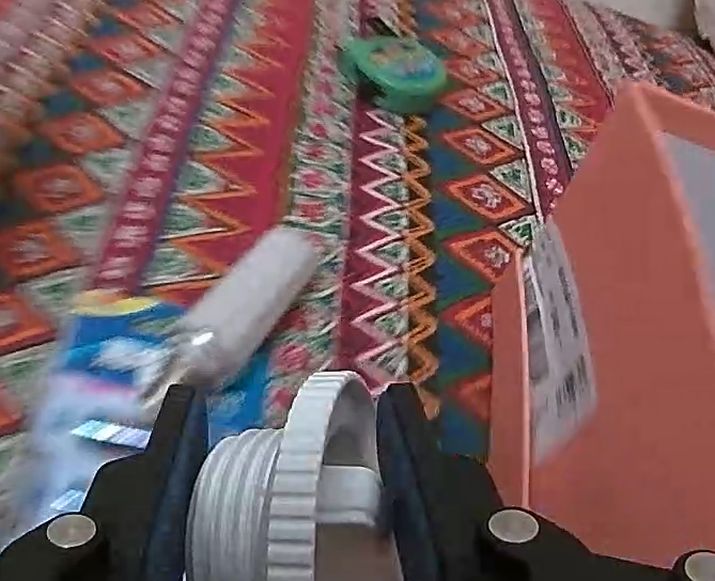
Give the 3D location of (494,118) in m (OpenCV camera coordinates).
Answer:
(0.088, -0.108, 0.409)

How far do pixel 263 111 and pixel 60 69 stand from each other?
0.427 ft

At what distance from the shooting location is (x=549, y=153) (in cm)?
39.7

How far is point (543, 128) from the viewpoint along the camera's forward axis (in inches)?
16.21

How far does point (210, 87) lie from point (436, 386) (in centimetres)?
22.2

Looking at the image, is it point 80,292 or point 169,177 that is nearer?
point 80,292

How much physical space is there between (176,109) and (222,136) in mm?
35

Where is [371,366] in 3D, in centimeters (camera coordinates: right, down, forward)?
(0.6, 3.2, 27.8)

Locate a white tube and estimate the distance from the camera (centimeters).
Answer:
(247, 305), 26.5 centimeters

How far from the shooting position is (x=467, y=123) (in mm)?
398

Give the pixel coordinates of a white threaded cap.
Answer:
(297, 546)

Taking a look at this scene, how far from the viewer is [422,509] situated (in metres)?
0.08

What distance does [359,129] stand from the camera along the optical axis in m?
0.37

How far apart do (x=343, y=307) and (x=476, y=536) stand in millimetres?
225

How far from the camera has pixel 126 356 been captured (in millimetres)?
257

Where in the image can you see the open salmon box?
(626, 282)

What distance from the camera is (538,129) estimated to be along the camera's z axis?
1.348 feet

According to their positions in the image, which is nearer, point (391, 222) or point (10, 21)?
point (391, 222)

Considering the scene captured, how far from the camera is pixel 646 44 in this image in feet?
1.78

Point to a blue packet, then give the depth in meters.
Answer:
(105,367), 0.251 meters

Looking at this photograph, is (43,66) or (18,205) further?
(43,66)
